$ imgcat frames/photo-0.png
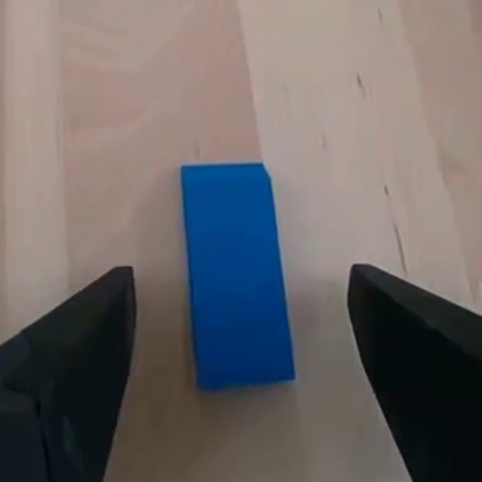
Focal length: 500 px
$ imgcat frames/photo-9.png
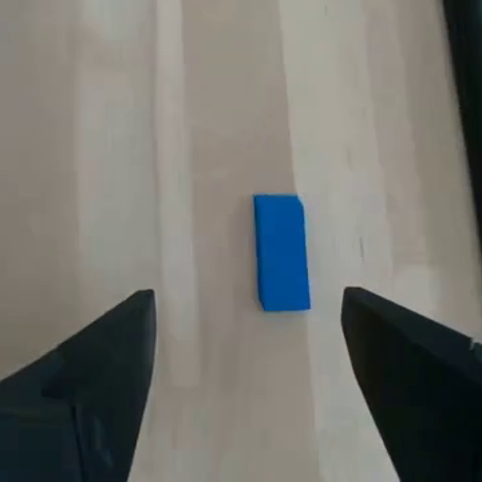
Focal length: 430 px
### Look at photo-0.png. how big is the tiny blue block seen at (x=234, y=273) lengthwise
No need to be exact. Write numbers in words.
two inches

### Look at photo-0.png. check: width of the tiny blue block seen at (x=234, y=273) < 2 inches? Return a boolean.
true

